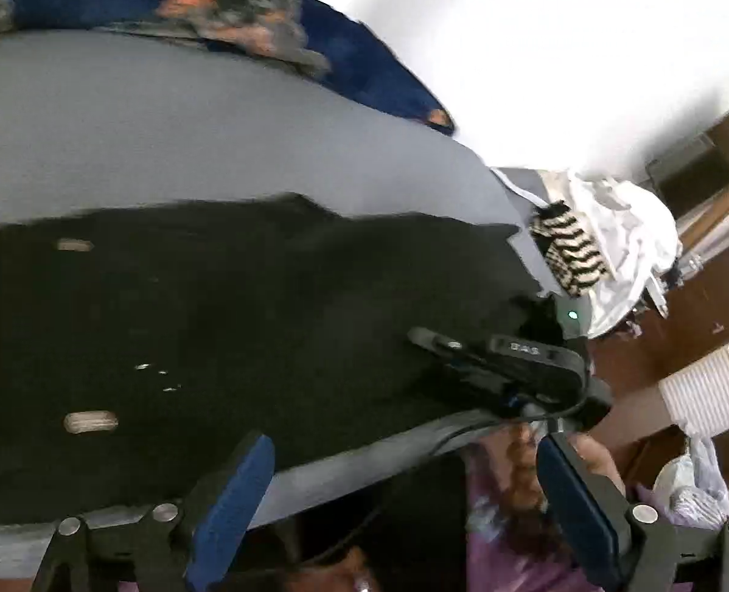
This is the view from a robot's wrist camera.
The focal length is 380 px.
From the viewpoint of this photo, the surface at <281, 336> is 29.1 centimetres away.
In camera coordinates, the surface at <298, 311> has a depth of 31.4 centimetres.
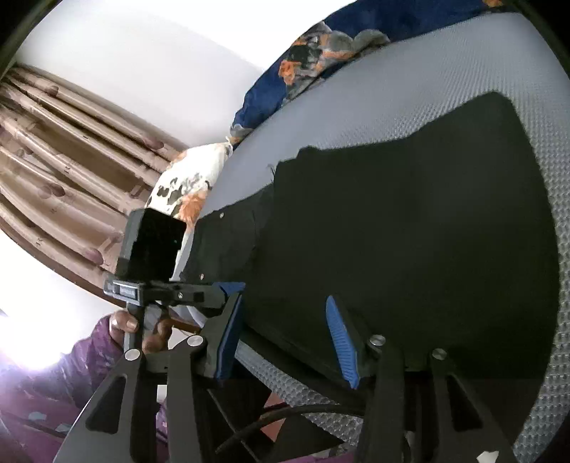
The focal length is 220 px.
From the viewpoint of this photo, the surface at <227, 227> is 34.2 centimetres away.
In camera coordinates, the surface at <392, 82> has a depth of 22.7 centimetres.
